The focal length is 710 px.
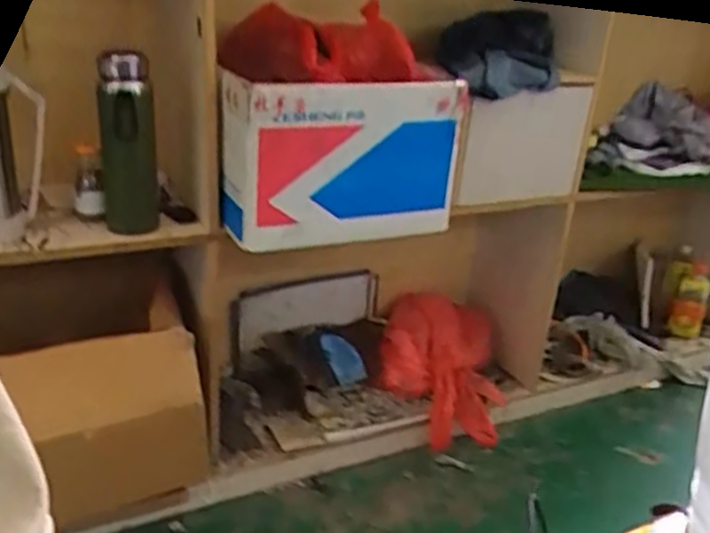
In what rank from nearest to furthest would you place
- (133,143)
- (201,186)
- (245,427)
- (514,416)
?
1. (133,143)
2. (201,186)
3. (245,427)
4. (514,416)

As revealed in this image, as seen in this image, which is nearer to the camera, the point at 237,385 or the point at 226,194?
the point at 226,194

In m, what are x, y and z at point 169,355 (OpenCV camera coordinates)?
(-0.293, 0.141, 1.128)

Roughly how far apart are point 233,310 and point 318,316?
21.4 centimetres

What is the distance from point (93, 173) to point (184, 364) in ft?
1.100

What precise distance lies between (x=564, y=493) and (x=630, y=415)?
300 mm

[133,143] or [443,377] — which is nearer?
[133,143]

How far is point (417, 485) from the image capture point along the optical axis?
5.131 feet

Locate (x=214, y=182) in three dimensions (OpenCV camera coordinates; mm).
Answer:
(-227, -135, 1151)

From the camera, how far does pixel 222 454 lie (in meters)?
1.457

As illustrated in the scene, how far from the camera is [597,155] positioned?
164.2 centimetres

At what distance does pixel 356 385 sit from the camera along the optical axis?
1.644m

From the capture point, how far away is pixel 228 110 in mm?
1065

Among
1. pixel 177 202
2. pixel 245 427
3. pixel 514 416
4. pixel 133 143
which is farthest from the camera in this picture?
pixel 514 416

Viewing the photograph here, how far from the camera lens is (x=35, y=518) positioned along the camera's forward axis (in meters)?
0.355

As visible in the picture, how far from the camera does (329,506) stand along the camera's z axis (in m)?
1.467

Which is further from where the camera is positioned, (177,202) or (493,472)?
(493,472)

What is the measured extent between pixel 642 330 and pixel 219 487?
4.066 feet

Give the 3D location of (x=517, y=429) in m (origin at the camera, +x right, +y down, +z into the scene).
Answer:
(0.391, 0.391, 1.711)

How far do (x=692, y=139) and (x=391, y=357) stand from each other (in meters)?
0.916

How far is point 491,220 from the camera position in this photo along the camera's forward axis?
5.213 feet

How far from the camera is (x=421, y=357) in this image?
1.642 m

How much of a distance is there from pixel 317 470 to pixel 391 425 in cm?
20.4
